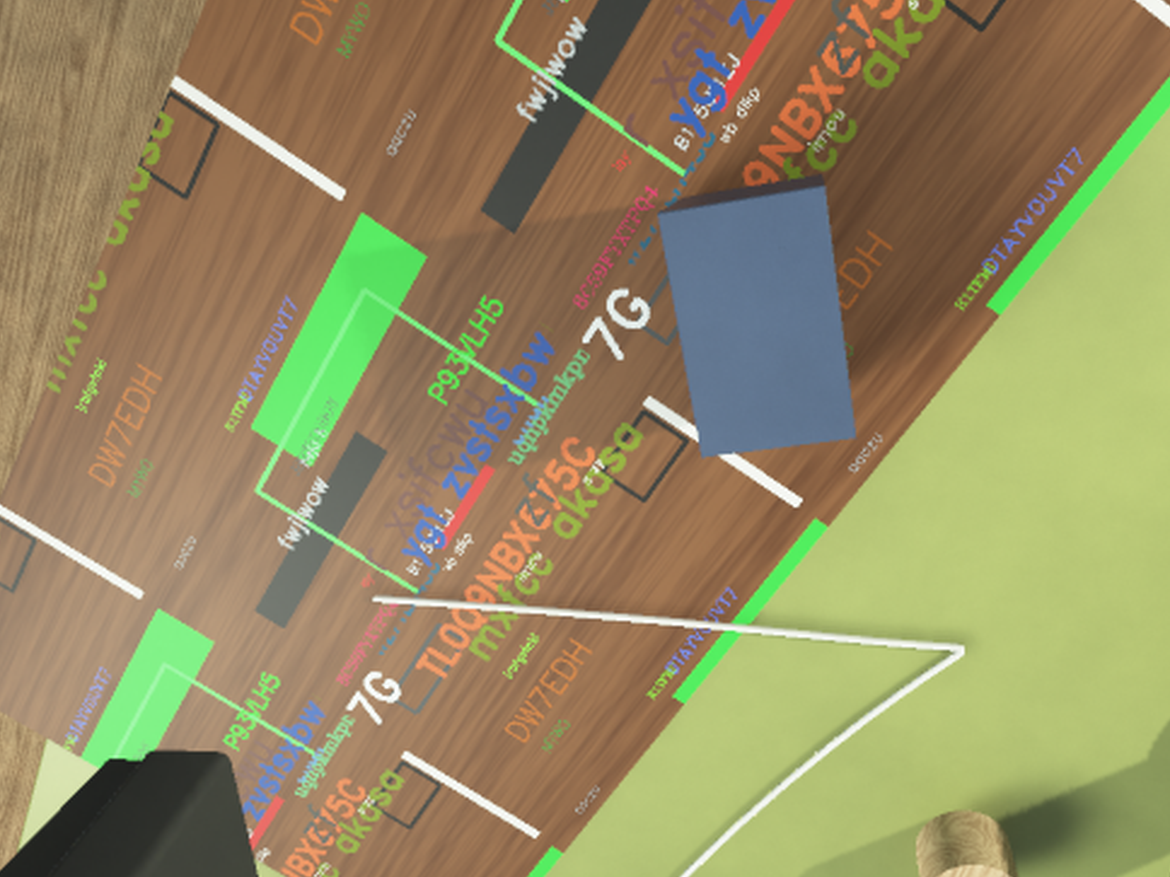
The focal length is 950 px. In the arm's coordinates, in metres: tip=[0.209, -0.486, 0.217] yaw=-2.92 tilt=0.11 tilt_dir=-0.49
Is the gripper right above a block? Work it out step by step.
Block: at (760, 315)
Going straight down, the gripper lands at: (783, 316)
Error right in the picture ≈ -0.008 m
Error up in the picture ≈ 0.001 m
Picture right, in the arm's axes = (cos(yaw), sin(yaw)) = (cos(-2.92), sin(-2.92)) = (-0.976, -0.220)
Picture up, in the arm's axes = (-sin(yaw), cos(yaw)) = (0.220, -0.976)
Move = error right × picture right + error up × picture up = -0.008 × (-0.976, -0.220) + 0.001 × (0.220, -0.976) = (0.008, 0.001) m
New position = tip + move = (0.209, -0.486) + (0.008, 0.001) = (0.217, -0.485) m
Distance to move = √(0.008² + 0.001²) = 0.008 m
Lined up (within 0.02 m)? 0.008 < 0.02, so yes
